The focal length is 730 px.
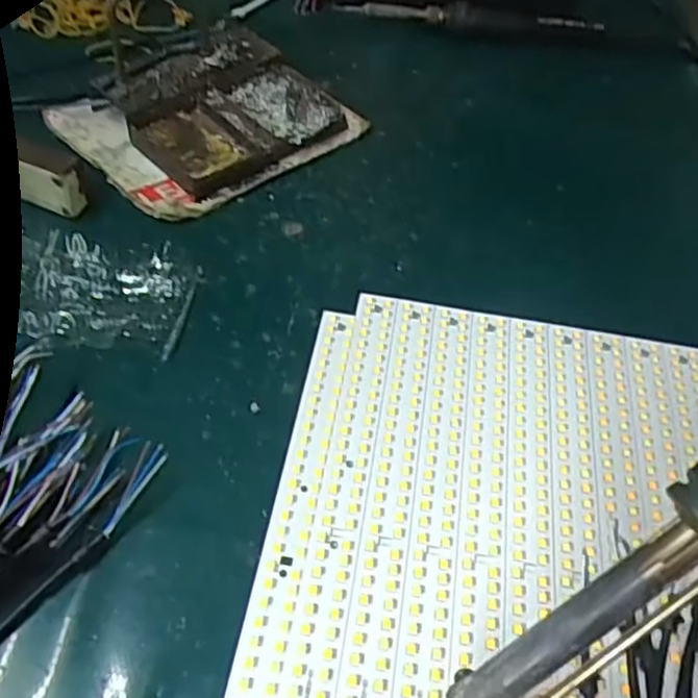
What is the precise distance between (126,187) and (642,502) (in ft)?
0.961

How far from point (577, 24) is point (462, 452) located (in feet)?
1.180

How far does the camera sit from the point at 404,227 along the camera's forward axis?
0.390 metres

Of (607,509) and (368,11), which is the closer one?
(607,509)

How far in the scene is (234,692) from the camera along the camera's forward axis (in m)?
0.234

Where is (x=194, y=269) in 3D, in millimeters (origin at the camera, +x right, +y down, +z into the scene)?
(-75, -39, 351)

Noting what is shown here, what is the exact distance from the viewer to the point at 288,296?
34.9 cm

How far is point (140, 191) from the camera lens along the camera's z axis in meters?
0.382

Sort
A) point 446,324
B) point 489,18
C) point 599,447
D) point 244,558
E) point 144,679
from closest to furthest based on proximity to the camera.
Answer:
point 144,679
point 244,558
point 599,447
point 446,324
point 489,18

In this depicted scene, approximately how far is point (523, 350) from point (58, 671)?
8.94 inches

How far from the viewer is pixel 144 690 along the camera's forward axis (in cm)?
23.2

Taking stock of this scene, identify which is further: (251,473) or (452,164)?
(452,164)

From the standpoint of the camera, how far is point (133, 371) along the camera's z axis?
31.0 centimetres

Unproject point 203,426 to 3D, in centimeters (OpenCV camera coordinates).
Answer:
(-6.0, 3.2, 29.9)

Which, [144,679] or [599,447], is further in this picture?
[599,447]

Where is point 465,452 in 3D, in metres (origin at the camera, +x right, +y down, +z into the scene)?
(0.048, 0.043, 0.299)

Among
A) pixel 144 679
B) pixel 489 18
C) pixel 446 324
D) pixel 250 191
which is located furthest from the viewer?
pixel 489 18

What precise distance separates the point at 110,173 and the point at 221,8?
174 mm

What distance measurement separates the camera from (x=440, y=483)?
28.8 centimetres

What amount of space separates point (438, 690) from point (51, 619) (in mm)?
131

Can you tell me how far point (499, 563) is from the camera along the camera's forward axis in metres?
0.269

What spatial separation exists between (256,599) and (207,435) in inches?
2.82

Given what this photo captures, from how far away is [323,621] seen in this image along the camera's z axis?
0.250 m
